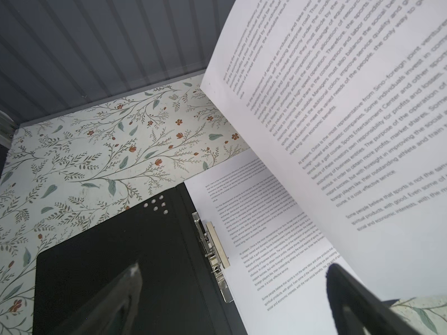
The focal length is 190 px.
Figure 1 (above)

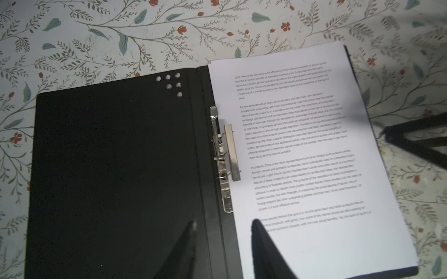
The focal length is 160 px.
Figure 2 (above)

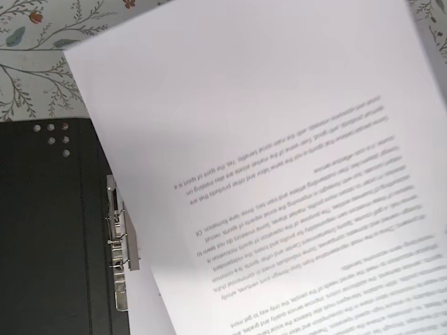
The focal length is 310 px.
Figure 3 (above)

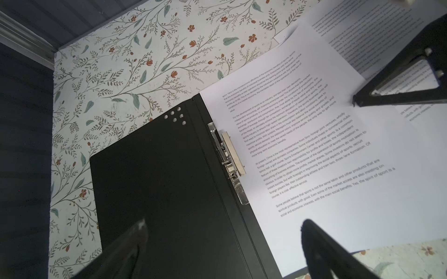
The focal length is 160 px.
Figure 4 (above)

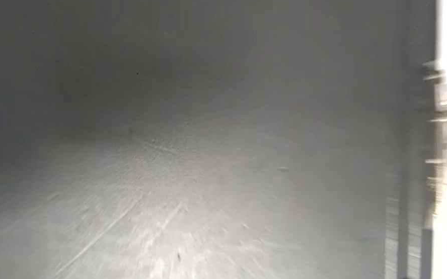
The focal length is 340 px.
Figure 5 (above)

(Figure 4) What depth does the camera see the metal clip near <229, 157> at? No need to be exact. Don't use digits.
two hundred forty-nine millimetres
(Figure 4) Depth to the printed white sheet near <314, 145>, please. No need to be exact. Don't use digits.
two hundred thirty-six millimetres
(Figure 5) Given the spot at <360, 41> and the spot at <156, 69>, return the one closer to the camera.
the spot at <156, 69>
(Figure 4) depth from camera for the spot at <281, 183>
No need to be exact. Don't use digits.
two hundred thirty-five millimetres
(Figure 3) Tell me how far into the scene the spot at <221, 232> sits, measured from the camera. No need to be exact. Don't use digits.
two hundred four millimetres
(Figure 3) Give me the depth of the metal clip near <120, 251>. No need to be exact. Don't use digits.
three hundred eight millimetres
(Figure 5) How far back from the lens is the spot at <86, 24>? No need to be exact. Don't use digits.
one hundred thirty-nine millimetres
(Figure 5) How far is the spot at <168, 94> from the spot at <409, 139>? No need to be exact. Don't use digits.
one hundred fifty-one millimetres
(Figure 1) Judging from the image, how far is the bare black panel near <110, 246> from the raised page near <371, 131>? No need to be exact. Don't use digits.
three hundred eighty-five millimetres
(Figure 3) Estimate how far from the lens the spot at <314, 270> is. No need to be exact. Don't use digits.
two hundred twelve millimetres
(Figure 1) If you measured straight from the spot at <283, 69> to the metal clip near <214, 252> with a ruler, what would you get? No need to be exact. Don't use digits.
two hundred fifty-three millimetres
